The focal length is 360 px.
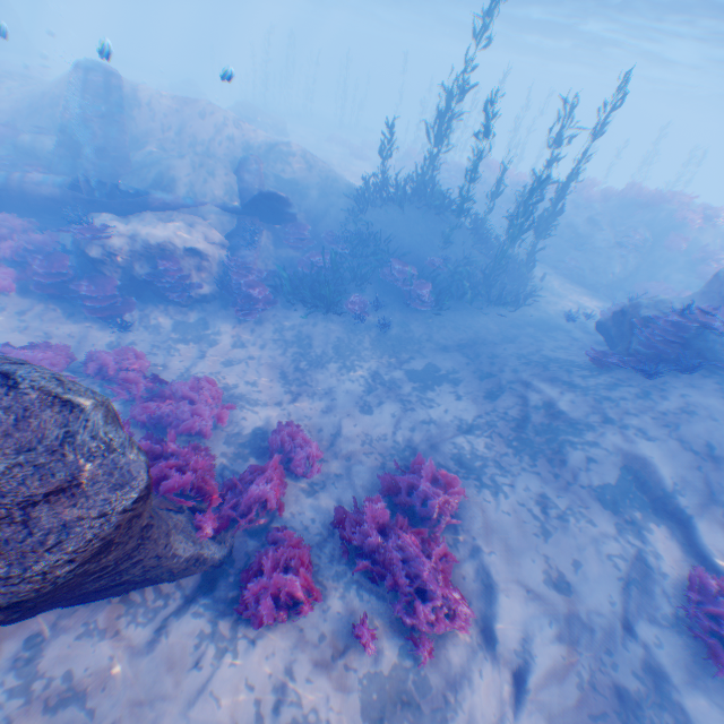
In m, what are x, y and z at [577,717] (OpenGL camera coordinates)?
(2.87, -4.74, -4.82)

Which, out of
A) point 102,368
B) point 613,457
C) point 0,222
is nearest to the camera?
point 613,457

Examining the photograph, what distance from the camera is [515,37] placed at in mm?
40719

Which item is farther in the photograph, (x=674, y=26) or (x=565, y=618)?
(x=674, y=26)

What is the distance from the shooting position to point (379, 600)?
5.38m

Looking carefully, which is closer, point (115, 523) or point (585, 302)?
point (115, 523)

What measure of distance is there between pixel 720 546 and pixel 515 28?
48668mm

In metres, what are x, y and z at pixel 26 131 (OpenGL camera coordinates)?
(-15.35, 10.53, -16.56)

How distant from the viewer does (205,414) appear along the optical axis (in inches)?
317

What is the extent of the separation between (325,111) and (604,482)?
69.9 metres

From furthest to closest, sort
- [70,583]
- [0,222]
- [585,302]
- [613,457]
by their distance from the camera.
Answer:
1. [585,302]
2. [0,222]
3. [613,457]
4. [70,583]

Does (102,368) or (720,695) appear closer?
(720,695)

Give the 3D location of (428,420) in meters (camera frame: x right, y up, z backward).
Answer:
(1.70, -1.49, -9.29)

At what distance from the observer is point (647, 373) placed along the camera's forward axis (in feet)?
27.3

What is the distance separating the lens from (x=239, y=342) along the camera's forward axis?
1179 centimetres

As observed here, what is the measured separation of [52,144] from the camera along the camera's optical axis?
14867 mm

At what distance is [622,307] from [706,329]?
2115 millimetres

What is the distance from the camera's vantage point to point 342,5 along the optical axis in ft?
163

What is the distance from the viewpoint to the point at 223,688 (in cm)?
396

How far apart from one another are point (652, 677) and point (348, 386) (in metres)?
8.02

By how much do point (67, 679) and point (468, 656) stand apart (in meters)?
4.86

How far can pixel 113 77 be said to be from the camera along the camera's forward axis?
48.6 feet

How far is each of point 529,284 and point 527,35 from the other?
38763 mm
